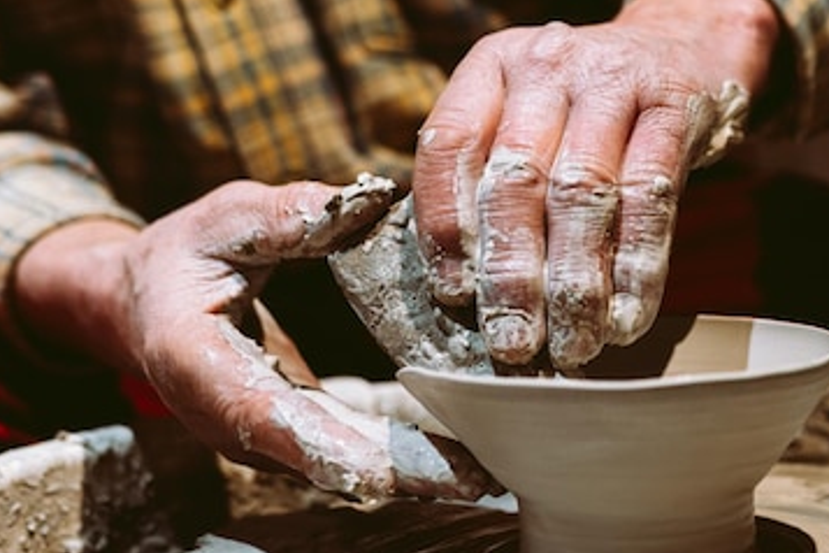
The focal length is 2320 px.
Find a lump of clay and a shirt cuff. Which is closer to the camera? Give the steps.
Lump of clay: at (405, 298), depth ≈ 67.0 cm
Shirt cuff: at (799, 8), depth ≈ 84.7 cm
Compare the depths: 67.0 < 84.7
Closer: lump of clay
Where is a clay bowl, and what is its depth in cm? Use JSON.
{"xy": [639, 451], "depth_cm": 62.7}
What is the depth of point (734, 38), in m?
0.82
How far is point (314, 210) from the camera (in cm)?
67.8
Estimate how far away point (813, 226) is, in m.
0.98
